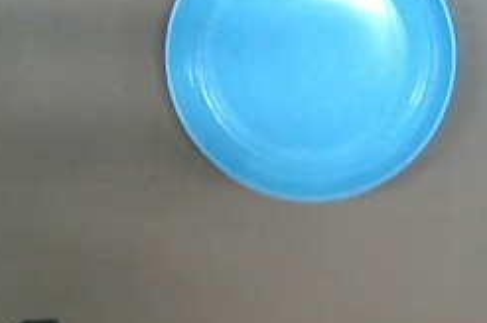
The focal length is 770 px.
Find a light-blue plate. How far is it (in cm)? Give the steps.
Location: (308, 30)
Edges: (166, 56), (456, 56)
Size in the image = 456 - 166 = 290 px
Actual size ~ 19.8 cm
Distance from the camera = focal length * actual size / size in the image = 770 * 19.8 / 290 = 52.6 cm
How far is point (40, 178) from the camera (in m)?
0.555
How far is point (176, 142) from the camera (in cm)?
55.0
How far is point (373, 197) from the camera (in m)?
0.549
